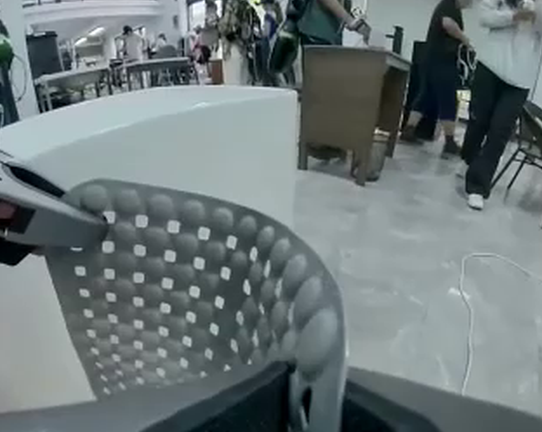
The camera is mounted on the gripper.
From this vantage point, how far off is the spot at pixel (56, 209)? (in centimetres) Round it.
16 cm
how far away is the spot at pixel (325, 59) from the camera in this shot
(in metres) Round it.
1.30 m
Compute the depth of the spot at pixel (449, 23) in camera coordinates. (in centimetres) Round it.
161 cm
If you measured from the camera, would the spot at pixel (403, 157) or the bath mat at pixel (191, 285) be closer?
the bath mat at pixel (191, 285)
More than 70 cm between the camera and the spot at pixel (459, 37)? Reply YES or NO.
YES
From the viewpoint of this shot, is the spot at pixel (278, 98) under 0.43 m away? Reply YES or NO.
NO
